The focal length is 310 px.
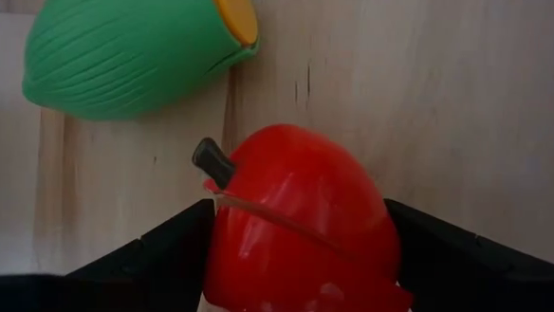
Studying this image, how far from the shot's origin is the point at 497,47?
0.103 meters

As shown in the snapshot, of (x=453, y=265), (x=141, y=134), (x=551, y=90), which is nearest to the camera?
(x=453, y=265)

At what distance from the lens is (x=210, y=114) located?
0.122 m

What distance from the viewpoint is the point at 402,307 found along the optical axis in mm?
77

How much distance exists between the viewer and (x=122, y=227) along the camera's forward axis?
0.132 meters

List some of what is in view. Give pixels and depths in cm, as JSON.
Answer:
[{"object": "red produce", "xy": [303, 241], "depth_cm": 7.2}]

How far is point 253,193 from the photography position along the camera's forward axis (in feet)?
0.251

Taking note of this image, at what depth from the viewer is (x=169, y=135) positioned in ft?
0.413

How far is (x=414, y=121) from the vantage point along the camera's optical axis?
109 mm

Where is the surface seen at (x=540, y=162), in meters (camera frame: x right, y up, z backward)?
(0.087, -0.002, -0.102)

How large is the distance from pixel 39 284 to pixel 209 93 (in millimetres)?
96

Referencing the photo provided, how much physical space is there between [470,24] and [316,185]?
0.080 metres

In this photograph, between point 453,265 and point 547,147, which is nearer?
point 453,265

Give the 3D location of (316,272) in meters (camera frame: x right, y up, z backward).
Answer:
(0.009, -0.028, -0.072)

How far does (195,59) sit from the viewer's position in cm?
9.3

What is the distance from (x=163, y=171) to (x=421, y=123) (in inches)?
3.99

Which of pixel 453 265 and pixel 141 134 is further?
pixel 141 134

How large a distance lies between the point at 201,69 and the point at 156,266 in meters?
0.061
